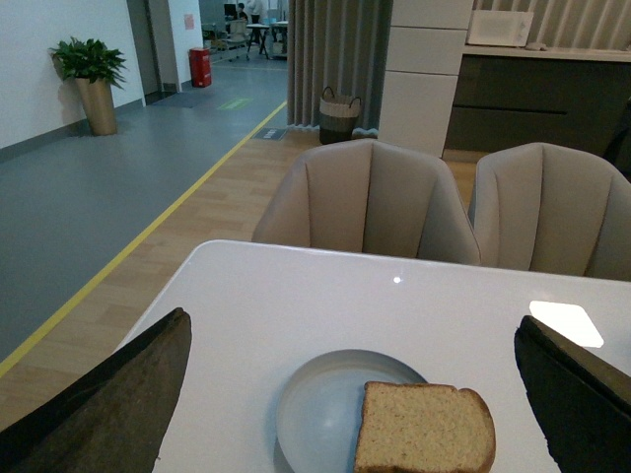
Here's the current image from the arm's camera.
Input: How much farther from the viewer is point [373, 346] than the plate at [320, 409]? A rough figure will do.
Output: 10cm.
Input: Between the plate at [320, 409] and point [342, 383], how far is it? A rough figure will do.
Output: 5cm.
Input: Which one is more in the foreground, point [308, 228] or point [455, 339]?
Output: Point [455, 339].
Input: Camera-to-point [412, 338] range? A rough figure will do.
Output: 60cm.
Input: how far between point [373, 346] and point [308, 228]
A rough figure will do.
Output: 39cm.
Input: What's the camera's distance to point [355, 226]? A rough figure will do.
Output: 90cm.
Input: Tell me the distance from the viewpoint to point [332, 346]. A rough figure will do.
Output: 58cm.
Input: Need depth of point [342, 383] from the camera. A rough figure will do.
Output: 51cm.
